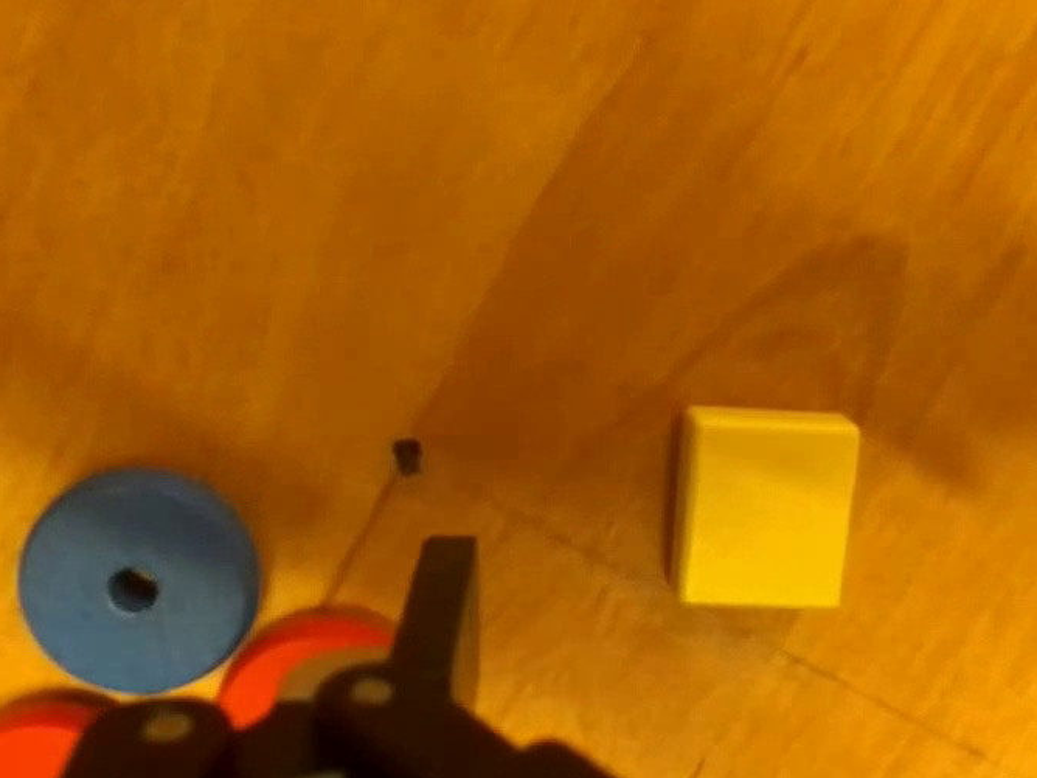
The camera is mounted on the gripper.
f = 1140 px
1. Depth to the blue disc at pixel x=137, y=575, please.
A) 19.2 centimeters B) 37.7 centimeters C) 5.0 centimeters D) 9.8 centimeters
A
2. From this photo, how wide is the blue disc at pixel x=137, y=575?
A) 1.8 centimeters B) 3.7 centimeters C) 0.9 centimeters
B
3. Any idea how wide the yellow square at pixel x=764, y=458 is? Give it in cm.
3.0 centimeters
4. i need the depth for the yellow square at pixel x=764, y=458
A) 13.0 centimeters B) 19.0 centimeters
B
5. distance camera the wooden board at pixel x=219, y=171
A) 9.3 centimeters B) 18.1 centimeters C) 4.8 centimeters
B
